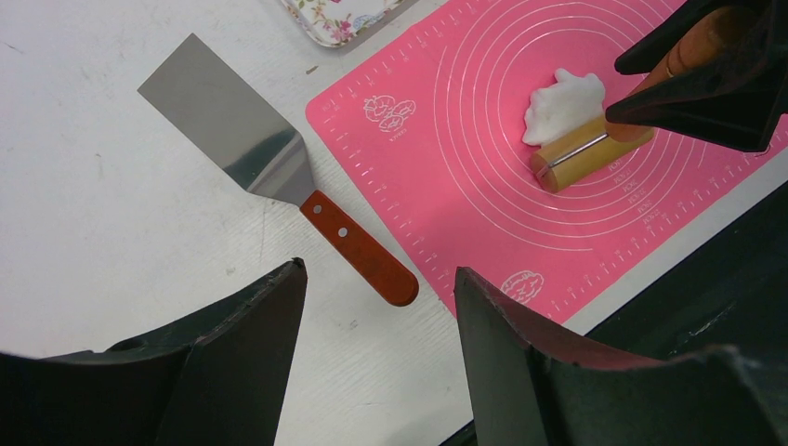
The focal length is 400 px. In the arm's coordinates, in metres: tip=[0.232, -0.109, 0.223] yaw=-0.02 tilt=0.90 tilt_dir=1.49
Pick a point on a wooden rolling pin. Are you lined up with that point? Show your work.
Wooden rolling pin: at (600, 141)
Spot straight below the gripper: (373, 254)
Offset right in the image ≈ 0.183 m
Offset up in the image ≈ 0.090 m
Image right, in the arm's axes = (cos(yaw), sin(yaw)) = (cos(-0.02), sin(-0.02)) = (1.000, -0.020)
Image up, in the arm's axes = (-sin(yaw), cos(yaw)) = (0.020, 1.000)
Move = offset right · image right + offset up · image up = 0.183 · (1.000, -0.020) + 0.090 · (0.020, 1.000) = (0.185, 0.086) m
Target = tip + move = (0.232, -0.109) + (0.185, 0.086) = (0.417, -0.023) m
Distance to move = √(0.185² + 0.086²) = 0.204 m
Lined up (within 0.02 m)? 0.204 ≥ 0.02, so no
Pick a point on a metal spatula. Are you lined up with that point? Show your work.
Metal spatula: at (195, 90)
Spot straight below the gripper: (373, 254)
Offset right in the image ≈ -0.158 m
Offset up in the image ≈ 0.140 m
Image right, in the arm's axes = (cos(yaw), sin(yaw)) = (cos(-0.02), sin(-0.02)) = (1.000, -0.020)
Image up, in the arm's axes = (-sin(yaw), cos(yaw)) = (0.020, 1.000)
Move = offset right · image right + offset up · image up = -0.158 · (1.000, -0.020) + 0.140 · (0.020, 1.000) = (-0.155, 0.143) m
Target = tip + move = (0.232, -0.109) + (-0.155, 0.143) = (0.077, 0.034) m
Distance to move = √((-0.155)² + 0.143²) = 0.211 m
Lined up (within 0.02 m)? 0.211 ≥ 0.02, so no
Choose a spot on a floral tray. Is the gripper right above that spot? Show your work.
Floral tray: at (332, 19)
Spot straight below the gripper: (373, 254)
Offset right in the image ≈ -0.037 m
Offset up in the image ≈ 0.205 m
Image right, in the arm's axes = (cos(yaw), sin(yaw)) = (cos(-0.02), sin(-0.02)) = (1.000, -0.020)
Image up, in the arm's axes = (-sin(yaw), cos(yaw)) = (0.020, 1.000)
Move = offset right · image right + offset up · image up = -0.037 · (1.000, -0.020) + 0.205 · (0.020, 1.000) = (-0.033, 0.206) m
Target = tip + move = (0.232, -0.109) + (-0.033, 0.206) = (0.199, 0.097) m
Distance to move = √((-0.033)² + 0.206²) = 0.209 m
Lined up (within 0.02 m)? 0.209 ≥ 0.02, so no
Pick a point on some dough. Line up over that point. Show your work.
Dough: at (565, 102)
Spot straight below the gripper: (373, 254)
Offset right in the image ≈ 0.166 m
Offset up in the image ≈ 0.129 m
Image right, in the arm's axes = (cos(yaw), sin(yaw)) = (cos(-0.02), sin(-0.02)) = (1.000, -0.020)
Image up, in the arm's axes = (-sin(yaw), cos(yaw)) = (0.020, 1.000)
Move = offset right · image right + offset up · image up = 0.166 · (1.000, -0.020) + 0.129 · (0.020, 1.000) = (0.169, 0.126) m
Target = tip + move = (0.232, -0.109) + (0.169, 0.126) = (0.401, 0.017) m
Distance to move = √(0.169² + 0.126²) = 0.211 m
Lined up already (within 0.02 m)? 0.211 ≥ 0.02, so no
